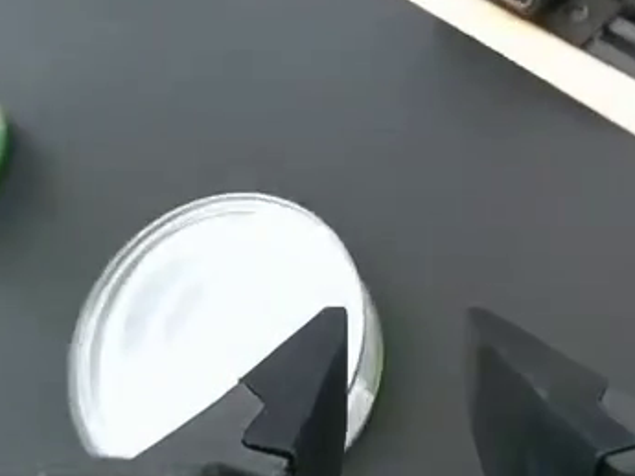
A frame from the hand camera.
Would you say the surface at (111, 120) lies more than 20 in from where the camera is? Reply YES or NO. NO
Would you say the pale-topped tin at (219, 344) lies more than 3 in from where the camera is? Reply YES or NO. YES
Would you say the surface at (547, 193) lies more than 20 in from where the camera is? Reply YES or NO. NO
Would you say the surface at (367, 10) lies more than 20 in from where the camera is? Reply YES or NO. NO
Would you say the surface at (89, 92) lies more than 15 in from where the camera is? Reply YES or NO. NO
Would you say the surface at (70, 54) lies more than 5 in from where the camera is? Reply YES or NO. YES
